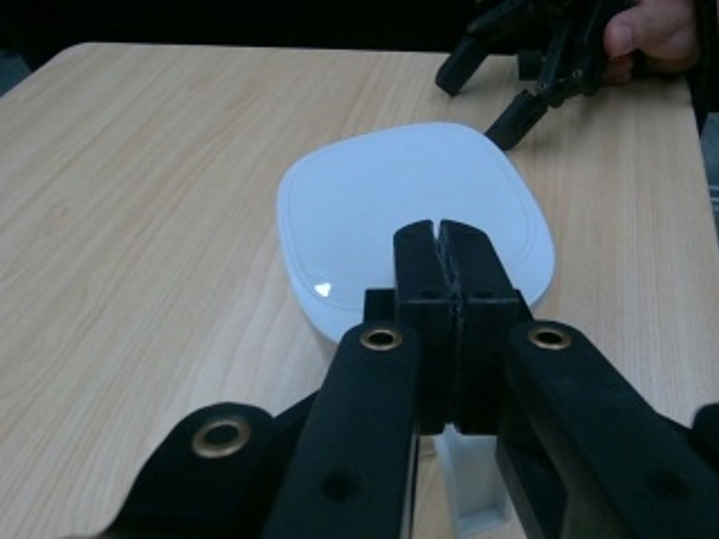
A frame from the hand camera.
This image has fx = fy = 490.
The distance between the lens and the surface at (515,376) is 2.9 inches.
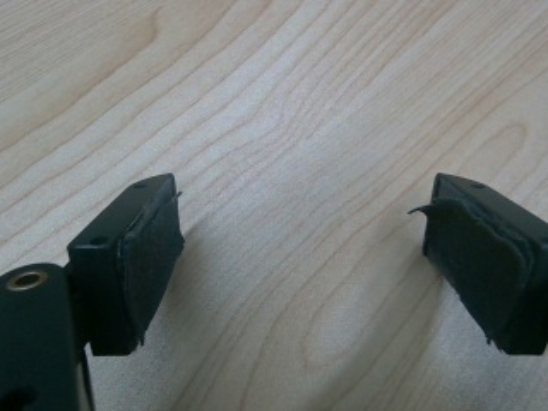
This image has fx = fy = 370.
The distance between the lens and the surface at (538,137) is 4.9 inches.
